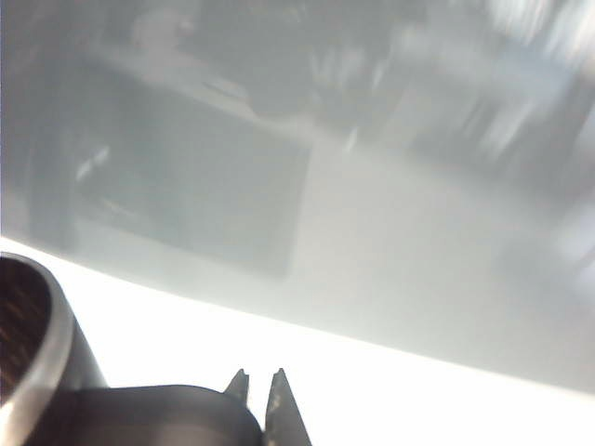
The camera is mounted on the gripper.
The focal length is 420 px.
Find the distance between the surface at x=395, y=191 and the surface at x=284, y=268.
About 11.3 cm

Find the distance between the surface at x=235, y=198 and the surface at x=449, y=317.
About 20.6 cm

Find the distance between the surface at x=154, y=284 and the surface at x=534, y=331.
About 32.8 cm

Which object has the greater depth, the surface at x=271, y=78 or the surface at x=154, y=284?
The surface at x=154, y=284

